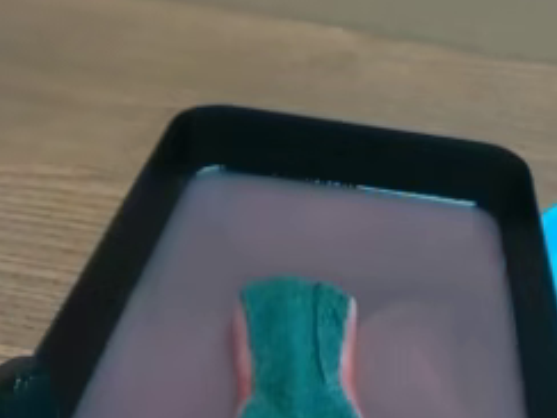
Q1. The spot at pixel [124, 30] farther than the spot at pixel [160, 204] by? Use centimeters. Format: JSON
A1. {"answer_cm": 19.6}

Q2. How far is the spot at pixel [441, 218] from the spot at pixel [160, 204]? Use centimeters. Format: JSON
A2. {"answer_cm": 14.4}

Q3. depth of the spot at pixel [261, 129]
Use centimeters. Format: JSON
A3. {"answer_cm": 40.4}

